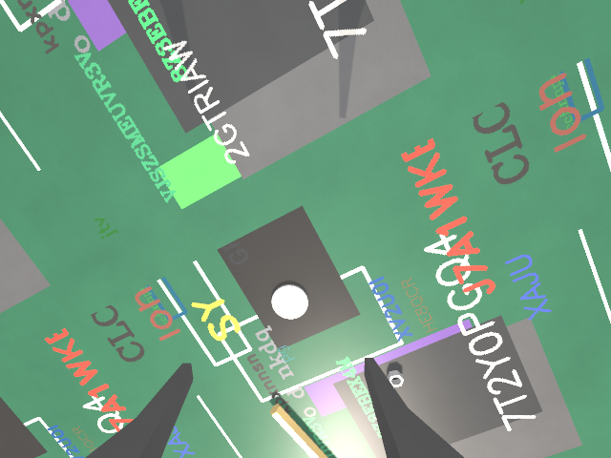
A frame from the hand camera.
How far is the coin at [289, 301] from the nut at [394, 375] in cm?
8.9
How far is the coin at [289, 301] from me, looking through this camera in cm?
21.1
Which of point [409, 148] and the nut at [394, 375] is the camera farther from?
nut at [394, 375]
